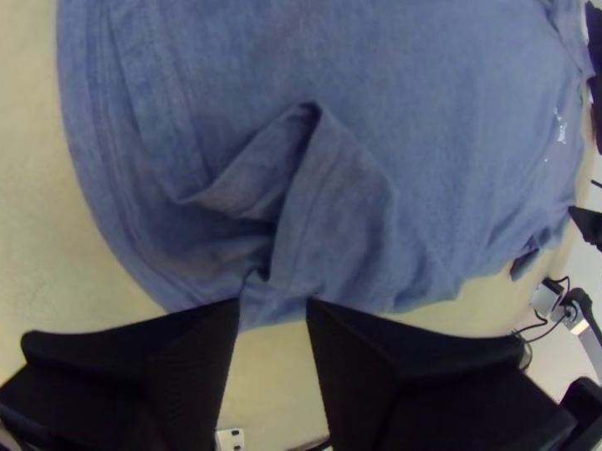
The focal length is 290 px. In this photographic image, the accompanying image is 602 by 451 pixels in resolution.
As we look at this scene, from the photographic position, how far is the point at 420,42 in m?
0.128

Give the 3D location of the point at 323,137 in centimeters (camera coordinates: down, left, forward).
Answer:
(-3.7, -1.0, 11.7)

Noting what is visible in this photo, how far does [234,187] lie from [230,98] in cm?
3.7

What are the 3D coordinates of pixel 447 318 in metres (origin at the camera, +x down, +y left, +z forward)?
(0.096, -0.157, 0.265)

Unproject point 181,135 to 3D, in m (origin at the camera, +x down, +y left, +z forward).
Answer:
(-0.036, 0.047, 0.104)

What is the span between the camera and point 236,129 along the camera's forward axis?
11.2 centimetres

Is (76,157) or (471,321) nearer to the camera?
(76,157)

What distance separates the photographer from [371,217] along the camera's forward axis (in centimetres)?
14.4

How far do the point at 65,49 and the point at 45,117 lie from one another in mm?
29

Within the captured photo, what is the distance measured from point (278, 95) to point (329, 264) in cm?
8.5

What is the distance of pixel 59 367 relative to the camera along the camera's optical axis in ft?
0.104

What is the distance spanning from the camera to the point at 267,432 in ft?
0.741

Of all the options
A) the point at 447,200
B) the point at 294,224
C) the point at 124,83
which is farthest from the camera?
the point at 447,200

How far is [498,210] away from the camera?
0.218 metres

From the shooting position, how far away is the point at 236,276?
13.3 centimetres

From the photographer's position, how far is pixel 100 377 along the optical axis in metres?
0.033

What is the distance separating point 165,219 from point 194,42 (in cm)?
7.5

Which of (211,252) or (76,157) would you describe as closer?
(76,157)

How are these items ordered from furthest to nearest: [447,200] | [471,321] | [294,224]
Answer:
[471,321] → [447,200] → [294,224]

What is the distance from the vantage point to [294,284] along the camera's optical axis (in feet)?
0.470

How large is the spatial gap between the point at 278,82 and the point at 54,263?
132 mm

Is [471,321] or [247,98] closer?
[247,98]

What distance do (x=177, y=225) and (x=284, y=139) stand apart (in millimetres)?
59
